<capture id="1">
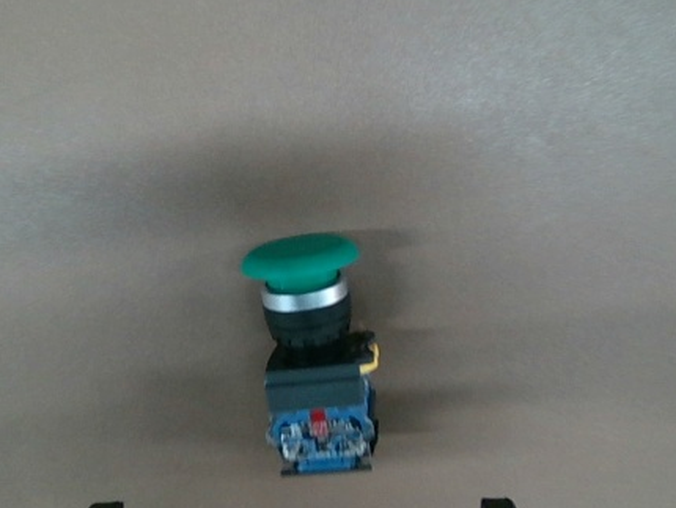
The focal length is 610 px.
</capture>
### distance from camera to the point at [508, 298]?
Around 21.7 cm

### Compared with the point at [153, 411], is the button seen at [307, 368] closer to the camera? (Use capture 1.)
Yep

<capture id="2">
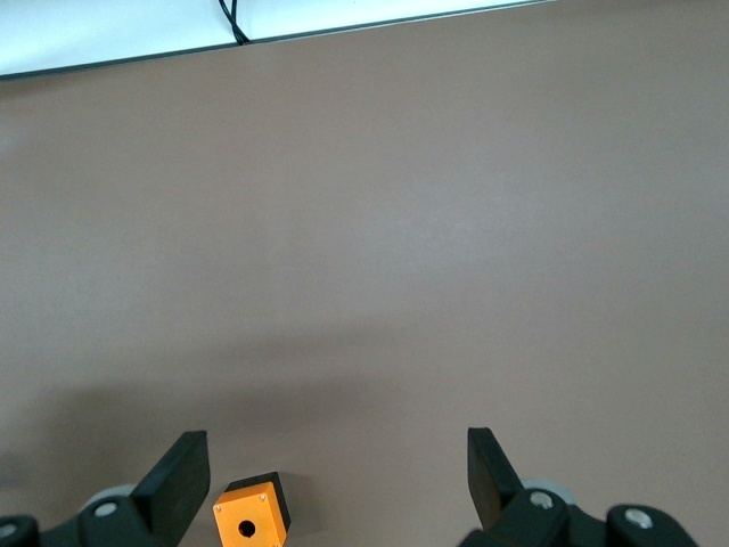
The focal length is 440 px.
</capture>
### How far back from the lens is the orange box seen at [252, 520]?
Around 55.3 cm

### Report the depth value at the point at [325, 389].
Around 61.4 cm

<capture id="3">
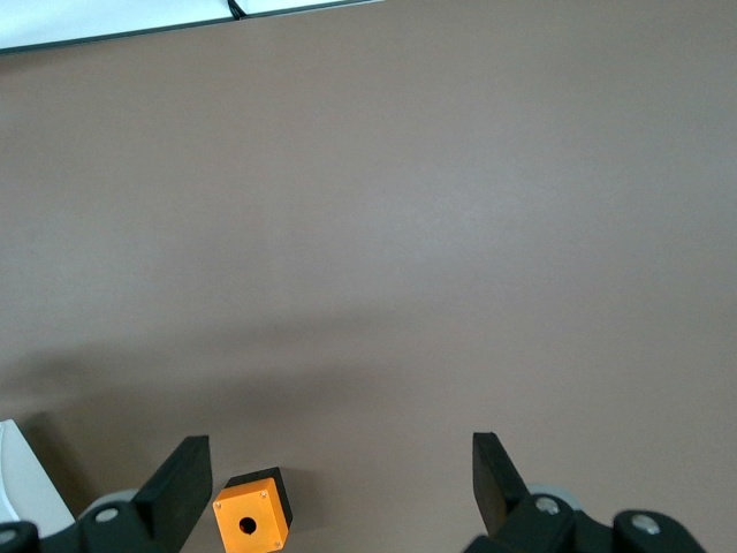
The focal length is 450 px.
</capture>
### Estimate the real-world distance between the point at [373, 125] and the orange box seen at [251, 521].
Around 53.0 cm

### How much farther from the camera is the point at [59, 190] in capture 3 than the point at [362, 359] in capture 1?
39.7 cm

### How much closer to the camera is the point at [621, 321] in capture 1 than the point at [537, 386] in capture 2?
39.0 cm

